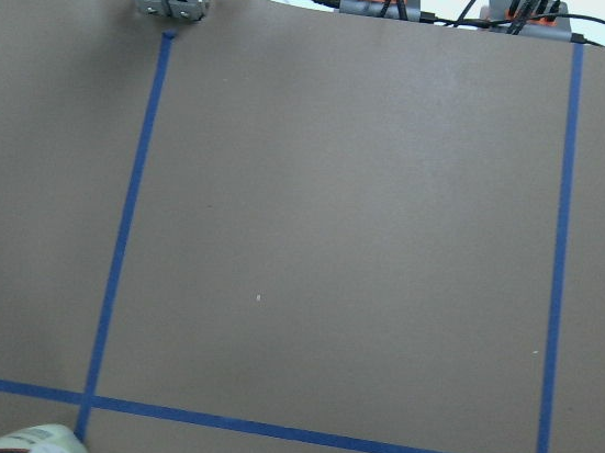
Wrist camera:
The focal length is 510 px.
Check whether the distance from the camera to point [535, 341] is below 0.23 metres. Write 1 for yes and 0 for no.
0
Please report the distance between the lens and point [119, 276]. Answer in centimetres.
roughly 45.7 centimetres
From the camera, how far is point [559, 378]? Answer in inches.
roughly 18.1 inches
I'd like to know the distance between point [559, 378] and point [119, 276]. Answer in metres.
roughly 0.409 metres
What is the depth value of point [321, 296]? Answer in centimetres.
roughly 46.3 centimetres
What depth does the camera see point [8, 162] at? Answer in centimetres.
roughly 47.1 centimetres
